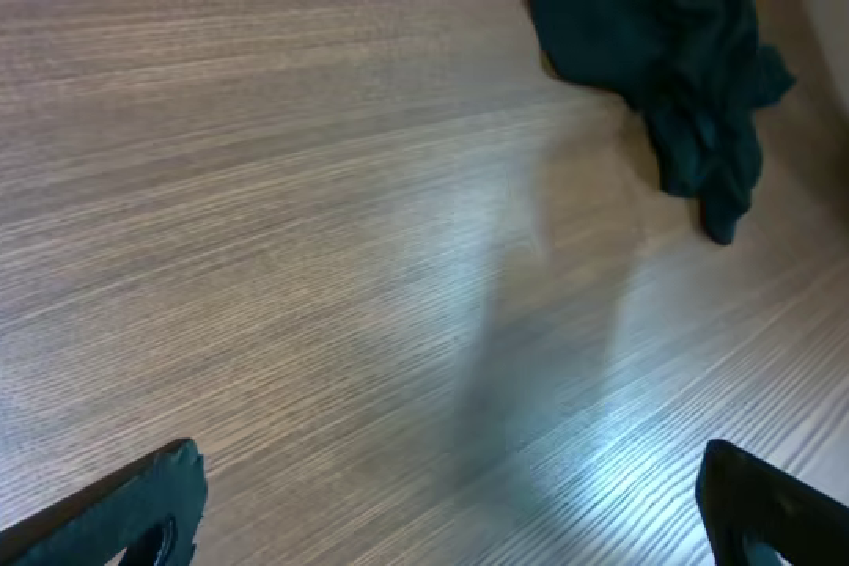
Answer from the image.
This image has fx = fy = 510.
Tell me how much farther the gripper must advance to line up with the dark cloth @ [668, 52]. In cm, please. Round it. Approximately 40 cm.
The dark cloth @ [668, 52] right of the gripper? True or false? True.
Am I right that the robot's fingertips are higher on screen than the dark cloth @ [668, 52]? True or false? False.
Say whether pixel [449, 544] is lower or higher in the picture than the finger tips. Lower.
